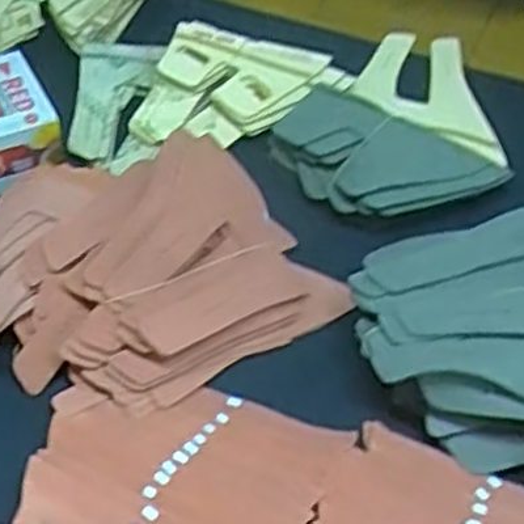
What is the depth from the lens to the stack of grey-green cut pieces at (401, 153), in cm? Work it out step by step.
Edges: (299, 103), (496, 187)
Real span parallel to the image plane ≈ 18.1 cm
Span in the image = √((496 − 299)² + (187 − 103)²) = 214 px
Focal length ≈ 900 px
Depth = focal length × real span ÷ span in the image = 900 × 18.1 ÷ 214 = 76.1 cm
